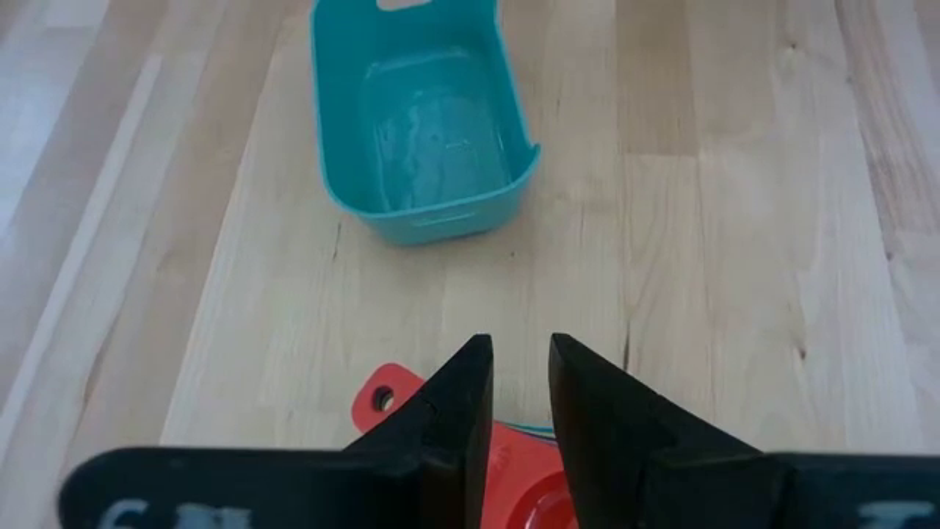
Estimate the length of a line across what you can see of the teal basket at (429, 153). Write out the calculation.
True span ≈ 10.6 cm
Opposite edges: (319, 125), (521, 111)
Apparent span = √((521 − 319)² + (125 − 111)²) = 202 px
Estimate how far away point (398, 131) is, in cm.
30.0
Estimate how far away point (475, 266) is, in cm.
26.8
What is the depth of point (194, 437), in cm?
24.6
